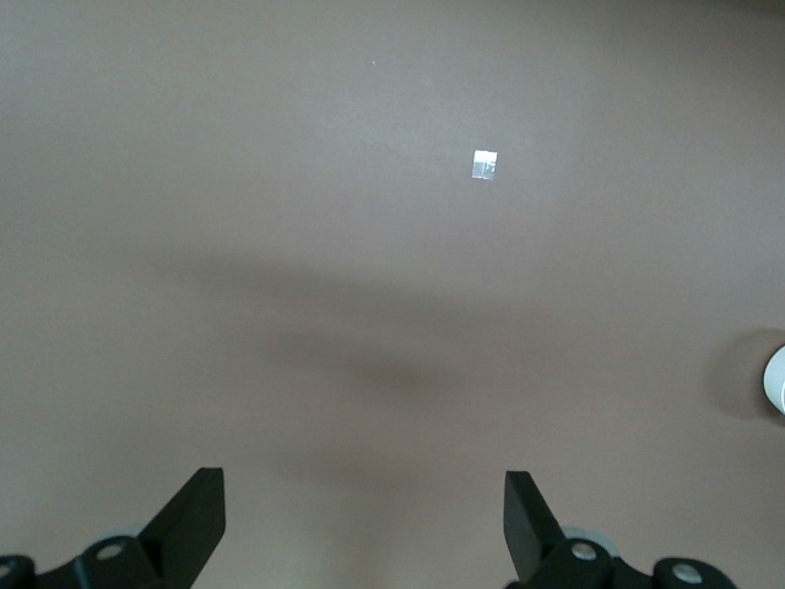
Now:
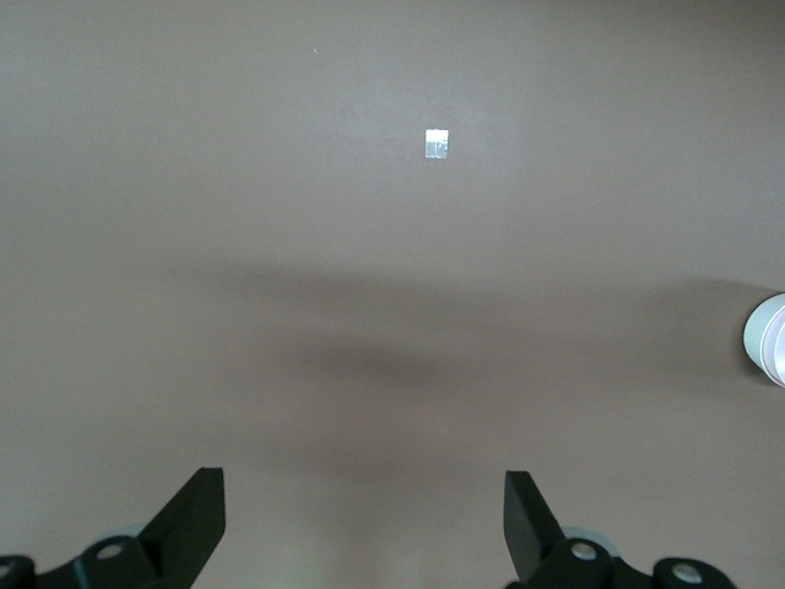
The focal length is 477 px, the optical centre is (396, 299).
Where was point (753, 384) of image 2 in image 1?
[770, 425]
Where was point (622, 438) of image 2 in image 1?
[637, 468]
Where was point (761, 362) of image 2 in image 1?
[780, 404]
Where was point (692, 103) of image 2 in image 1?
[735, 147]
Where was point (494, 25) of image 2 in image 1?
[552, 54]
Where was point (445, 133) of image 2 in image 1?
[494, 155]
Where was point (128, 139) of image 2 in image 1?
[174, 133]
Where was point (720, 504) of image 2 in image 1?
[726, 540]
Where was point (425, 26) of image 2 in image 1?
[484, 48]
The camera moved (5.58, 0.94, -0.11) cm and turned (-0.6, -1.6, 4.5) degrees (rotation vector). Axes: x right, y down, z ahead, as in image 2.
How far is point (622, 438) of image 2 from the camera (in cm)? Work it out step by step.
Match in image 1: (637, 468)
Lens distortion: small
Corrected for the turn = (637, 468) rotated by (0.6, 1.6, -4.5) degrees = (666, 445)
Shift in x = 666 − 622 = 44 px
Pixels from centre = 666 − 396 = 270 px
Depth = (focal length × move right − pixels from centre × move ahead) / shift = (477 × 5.58 − 270 × (-0.11)) / 44 = (2661.66 − (-29.7)) / 44 = 2691.36 / 44 = 61.2 cm
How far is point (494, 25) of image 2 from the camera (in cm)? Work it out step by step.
Match in image 1: (552, 54)
Lens distortion: small
Corrected for the turn = (552, 54) rotated by (0.6, 1.6, -4.5) degrees = (548, 33)
Shift in x = 548 − 494 = 54 px
Pixels from centre = 548 − 396 = 152 px
Depth = (focal length × move right − pixels from centre × move ahead) / shift = (477 × 5.58 − 152 × (-0.11)) / 54 = (2661.66 − (-16.72)) / 54 = 2678.38 / 54 = 49.6 cm
